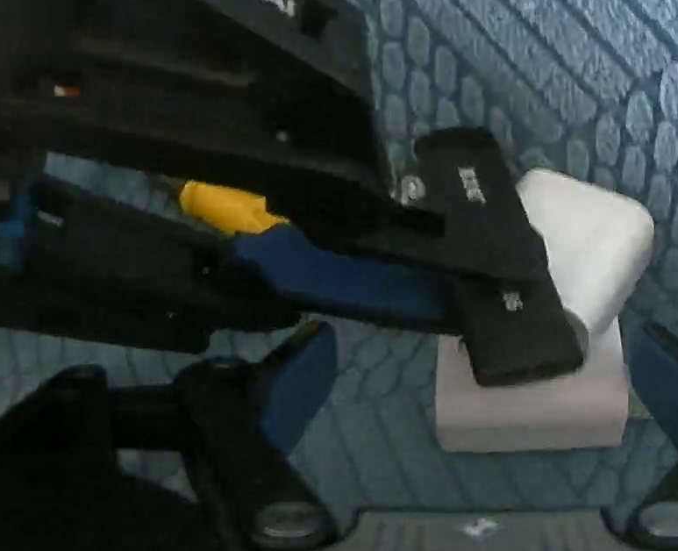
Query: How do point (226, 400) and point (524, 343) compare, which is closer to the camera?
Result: point (226, 400)
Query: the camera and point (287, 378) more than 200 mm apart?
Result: no
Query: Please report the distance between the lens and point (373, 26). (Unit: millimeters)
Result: approximately 186 mm
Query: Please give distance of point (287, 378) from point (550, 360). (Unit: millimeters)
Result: approximately 66 mm
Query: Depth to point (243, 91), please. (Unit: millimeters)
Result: approximately 101 mm
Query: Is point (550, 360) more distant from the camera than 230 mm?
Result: no
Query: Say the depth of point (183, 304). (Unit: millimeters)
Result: approximately 148 mm
